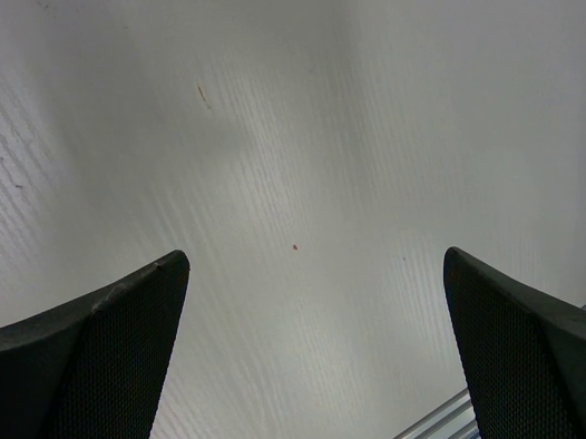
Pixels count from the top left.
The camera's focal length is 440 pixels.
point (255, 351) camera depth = 0.264 meters
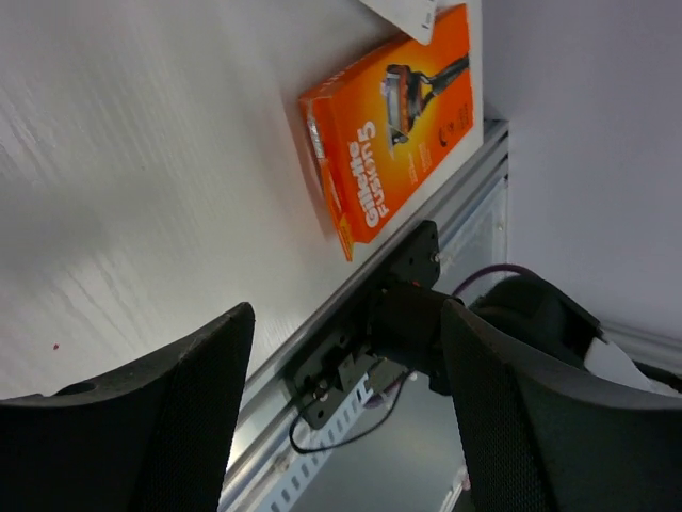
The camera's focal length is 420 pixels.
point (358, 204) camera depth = 0.258 meters
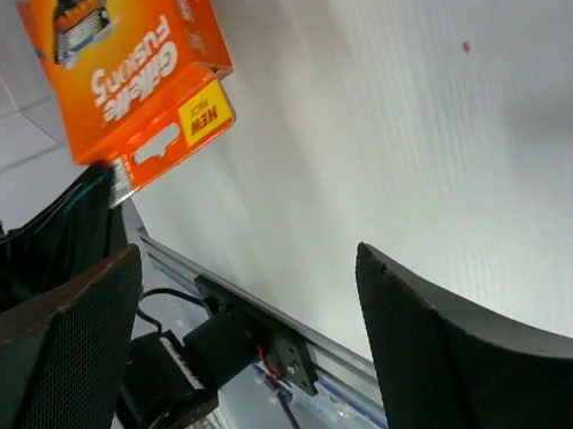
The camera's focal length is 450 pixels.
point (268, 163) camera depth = 0.296 meters
